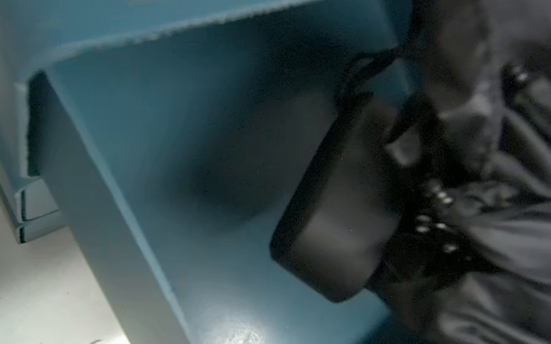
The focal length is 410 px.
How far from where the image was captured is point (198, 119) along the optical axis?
0.138 meters

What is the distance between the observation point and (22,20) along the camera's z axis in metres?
0.072

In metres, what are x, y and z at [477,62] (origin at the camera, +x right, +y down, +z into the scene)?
(0.043, -0.021, 0.093)

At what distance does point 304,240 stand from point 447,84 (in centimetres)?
4.9

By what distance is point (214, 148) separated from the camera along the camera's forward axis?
0.464 ft

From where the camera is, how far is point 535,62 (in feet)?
0.314

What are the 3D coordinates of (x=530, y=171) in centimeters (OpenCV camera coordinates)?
(5.4, 0.1, 9.1)

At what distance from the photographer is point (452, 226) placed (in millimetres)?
99

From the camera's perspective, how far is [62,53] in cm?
7.2

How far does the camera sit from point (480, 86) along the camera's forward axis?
0.300 feet

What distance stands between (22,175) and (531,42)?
135mm

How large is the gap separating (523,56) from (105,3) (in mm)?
87

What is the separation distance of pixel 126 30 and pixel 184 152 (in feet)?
0.203

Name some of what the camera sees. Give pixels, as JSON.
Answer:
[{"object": "drawer", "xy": [242, 287]}]

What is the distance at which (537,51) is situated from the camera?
97mm
